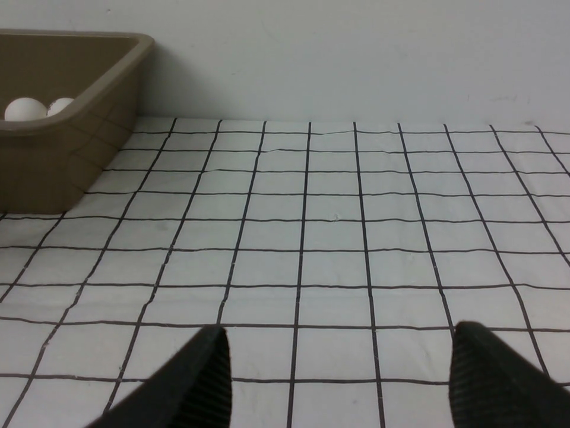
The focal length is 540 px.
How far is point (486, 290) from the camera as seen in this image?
1.172 ft

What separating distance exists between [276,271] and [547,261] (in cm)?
19.6

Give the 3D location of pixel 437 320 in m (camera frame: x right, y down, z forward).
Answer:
(0.097, 0.067, 0.336)

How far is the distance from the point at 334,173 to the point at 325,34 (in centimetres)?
14.7

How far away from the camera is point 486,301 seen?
1.142 ft

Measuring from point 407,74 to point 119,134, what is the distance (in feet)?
0.96

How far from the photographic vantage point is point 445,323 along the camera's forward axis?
333mm

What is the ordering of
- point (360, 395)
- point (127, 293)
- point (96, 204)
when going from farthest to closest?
point (96, 204) → point (127, 293) → point (360, 395)

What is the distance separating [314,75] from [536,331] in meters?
0.35

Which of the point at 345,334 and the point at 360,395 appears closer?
the point at 360,395

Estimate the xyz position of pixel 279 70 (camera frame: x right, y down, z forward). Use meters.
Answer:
(-0.005, -0.149, 0.566)

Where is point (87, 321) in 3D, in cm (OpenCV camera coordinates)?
(-12.4, 6.8, 34.9)

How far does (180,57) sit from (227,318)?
12.93 inches

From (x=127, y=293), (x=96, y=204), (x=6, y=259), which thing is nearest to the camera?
(x=127, y=293)

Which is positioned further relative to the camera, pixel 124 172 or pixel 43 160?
pixel 124 172

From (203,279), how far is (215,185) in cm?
12.8

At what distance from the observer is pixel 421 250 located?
0.40 m

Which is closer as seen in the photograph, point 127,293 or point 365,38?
point 127,293

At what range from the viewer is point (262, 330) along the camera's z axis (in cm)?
33.6

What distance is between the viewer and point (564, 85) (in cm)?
53.9

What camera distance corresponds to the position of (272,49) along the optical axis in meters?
0.55

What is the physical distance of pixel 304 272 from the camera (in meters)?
0.38

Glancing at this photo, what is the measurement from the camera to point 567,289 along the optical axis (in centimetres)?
35.4
